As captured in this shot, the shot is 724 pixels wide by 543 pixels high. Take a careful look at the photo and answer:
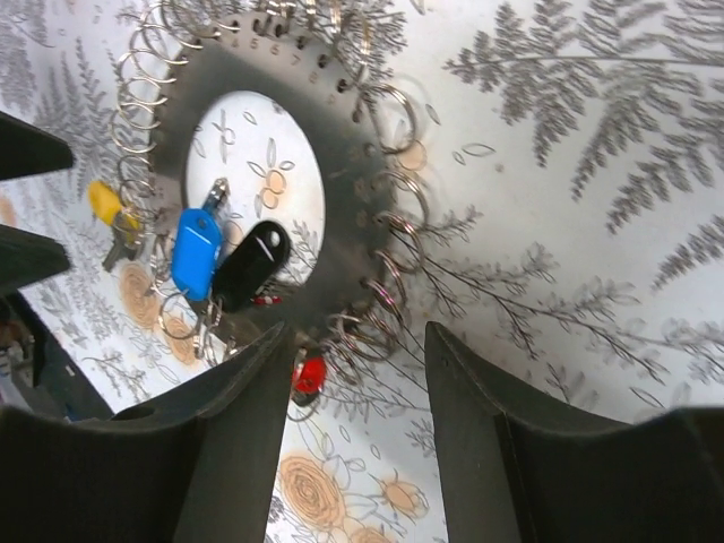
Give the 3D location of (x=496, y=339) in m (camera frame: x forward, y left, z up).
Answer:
(0.141, -0.042, -0.020)

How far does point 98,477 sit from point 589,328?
0.120 metres

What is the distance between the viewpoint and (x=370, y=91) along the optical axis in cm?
14.4

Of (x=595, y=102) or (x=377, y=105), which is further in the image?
(x=377, y=105)

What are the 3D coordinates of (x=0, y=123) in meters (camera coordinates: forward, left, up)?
(0.201, 0.166, 0.070)

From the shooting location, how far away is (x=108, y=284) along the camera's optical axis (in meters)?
0.275

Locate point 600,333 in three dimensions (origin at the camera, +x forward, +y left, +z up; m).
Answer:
(0.123, -0.066, -0.016)

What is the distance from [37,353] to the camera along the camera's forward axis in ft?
1.210

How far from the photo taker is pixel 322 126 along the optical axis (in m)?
0.157

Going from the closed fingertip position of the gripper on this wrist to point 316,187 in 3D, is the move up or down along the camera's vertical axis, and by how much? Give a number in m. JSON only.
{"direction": "up", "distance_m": 0.052}

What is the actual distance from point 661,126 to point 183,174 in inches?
7.31

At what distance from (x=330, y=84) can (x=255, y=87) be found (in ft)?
0.118

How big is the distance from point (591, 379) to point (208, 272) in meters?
0.156

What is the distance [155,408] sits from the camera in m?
0.076

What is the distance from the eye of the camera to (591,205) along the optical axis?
0.382 feet

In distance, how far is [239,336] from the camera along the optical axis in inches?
8.07

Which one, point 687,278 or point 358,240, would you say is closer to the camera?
point 687,278

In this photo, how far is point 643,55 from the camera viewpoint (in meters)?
0.103

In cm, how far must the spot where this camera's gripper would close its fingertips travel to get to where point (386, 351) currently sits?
2.1

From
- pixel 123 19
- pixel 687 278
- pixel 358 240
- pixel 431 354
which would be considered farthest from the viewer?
pixel 123 19

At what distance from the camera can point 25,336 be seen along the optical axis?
0.368m

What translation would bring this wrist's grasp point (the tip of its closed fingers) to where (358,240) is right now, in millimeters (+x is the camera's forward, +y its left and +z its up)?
(9, 0, 32)

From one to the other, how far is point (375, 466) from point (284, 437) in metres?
0.051

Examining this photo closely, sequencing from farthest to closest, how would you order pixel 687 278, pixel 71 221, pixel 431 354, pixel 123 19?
pixel 71 221
pixel 123 19
pixel 431 354
pixel 687 278

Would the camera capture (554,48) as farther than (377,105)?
No

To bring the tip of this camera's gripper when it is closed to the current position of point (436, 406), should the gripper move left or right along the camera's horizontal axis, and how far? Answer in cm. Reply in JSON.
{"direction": "right", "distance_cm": 2.2}

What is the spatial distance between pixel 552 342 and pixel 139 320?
0.758ft
